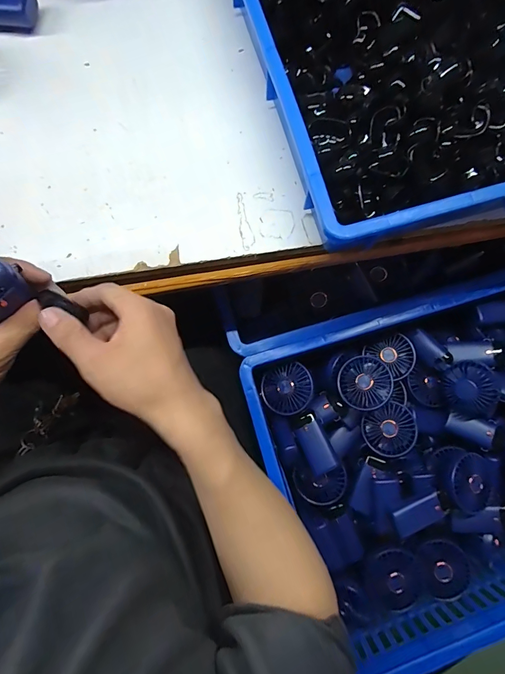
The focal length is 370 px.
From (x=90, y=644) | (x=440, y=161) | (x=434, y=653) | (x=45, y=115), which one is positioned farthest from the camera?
(x=434, y=653)

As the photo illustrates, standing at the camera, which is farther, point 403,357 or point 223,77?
point 403,357

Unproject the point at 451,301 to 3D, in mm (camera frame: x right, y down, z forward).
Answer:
(330, -61, 582)

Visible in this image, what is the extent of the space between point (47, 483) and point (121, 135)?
0.389 m

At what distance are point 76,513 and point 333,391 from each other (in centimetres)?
40.4

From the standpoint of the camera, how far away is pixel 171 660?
0.225m

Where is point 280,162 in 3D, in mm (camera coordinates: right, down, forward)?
(35, -208, 415)

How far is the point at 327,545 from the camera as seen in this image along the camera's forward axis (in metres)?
0.652

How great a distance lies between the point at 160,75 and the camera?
0.441m

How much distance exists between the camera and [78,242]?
40.1 centimetres

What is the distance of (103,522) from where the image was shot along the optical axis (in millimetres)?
359

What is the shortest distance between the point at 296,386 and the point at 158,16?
0.559m

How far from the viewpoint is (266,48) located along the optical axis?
0.351 meters

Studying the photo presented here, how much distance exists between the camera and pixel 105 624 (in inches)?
9.17

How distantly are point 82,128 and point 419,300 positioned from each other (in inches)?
21.07

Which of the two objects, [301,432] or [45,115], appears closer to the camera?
[45,115]

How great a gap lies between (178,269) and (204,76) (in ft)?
0.835

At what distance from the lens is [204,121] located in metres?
0.426

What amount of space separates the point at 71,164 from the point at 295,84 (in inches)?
10.71

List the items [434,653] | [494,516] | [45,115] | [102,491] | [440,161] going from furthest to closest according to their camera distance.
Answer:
[494,516]
[434,653]
[45,115]
[102,491]
[440,161]

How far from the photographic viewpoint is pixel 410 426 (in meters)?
0.606

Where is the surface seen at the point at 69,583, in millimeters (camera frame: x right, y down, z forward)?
(-118, 158, 263)

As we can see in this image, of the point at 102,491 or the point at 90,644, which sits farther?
the point at 102,491
